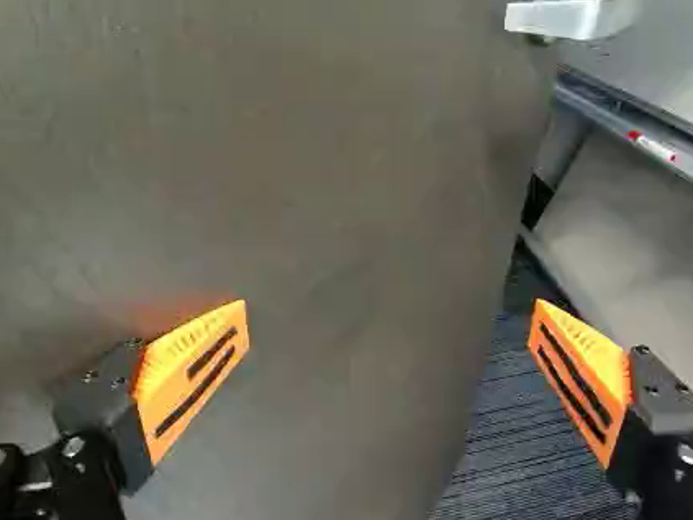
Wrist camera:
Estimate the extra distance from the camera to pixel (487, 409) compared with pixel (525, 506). 6.7 inches
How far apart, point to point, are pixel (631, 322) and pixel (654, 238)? 10.2 inches
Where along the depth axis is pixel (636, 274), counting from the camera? 41.8 inches
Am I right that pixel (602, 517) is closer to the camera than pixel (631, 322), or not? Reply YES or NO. YES
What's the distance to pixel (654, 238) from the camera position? 39.0 inches
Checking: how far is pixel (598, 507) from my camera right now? 34.8 inches
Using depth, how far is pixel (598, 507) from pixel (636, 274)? 23.7 inches
